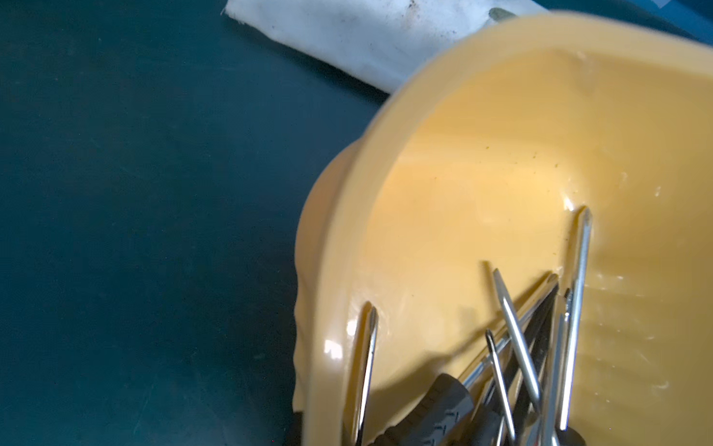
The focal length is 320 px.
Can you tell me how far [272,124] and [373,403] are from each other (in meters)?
0.134

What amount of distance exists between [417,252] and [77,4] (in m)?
0.196

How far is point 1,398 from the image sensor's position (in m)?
0.110

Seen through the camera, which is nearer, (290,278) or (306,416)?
(306,416)

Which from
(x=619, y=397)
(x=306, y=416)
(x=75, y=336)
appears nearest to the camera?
(x=306, y=416)

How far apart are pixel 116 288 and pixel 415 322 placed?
0.129 metres

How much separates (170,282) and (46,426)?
6.7cm

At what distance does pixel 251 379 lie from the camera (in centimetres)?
14.8

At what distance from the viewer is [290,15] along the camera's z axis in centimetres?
17.7

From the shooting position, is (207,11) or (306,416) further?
(207,11)

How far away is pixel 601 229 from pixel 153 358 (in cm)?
20.4

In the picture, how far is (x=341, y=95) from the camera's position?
0.191 m

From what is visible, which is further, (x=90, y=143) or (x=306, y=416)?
(x=90, y=143)

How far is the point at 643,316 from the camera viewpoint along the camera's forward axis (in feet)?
0.502

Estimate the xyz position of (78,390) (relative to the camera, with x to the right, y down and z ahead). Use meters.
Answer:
(-0.114, 0.064, 0.120)

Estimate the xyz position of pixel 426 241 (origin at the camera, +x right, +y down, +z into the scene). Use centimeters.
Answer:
(2.7, 0.7, 13.5)

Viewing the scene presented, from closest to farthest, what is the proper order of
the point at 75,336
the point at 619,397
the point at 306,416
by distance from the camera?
the point at 306,416 → the point at 75,336 → the point at 619,397

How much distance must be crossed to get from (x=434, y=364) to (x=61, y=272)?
161 mm

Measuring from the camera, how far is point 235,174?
0.523 feet

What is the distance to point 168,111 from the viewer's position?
15.1 centimetres

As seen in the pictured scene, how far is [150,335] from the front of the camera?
0.439ft

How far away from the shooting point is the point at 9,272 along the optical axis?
0.117 metres

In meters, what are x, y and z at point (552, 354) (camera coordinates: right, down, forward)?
(0.080, 0.051, 0.147)
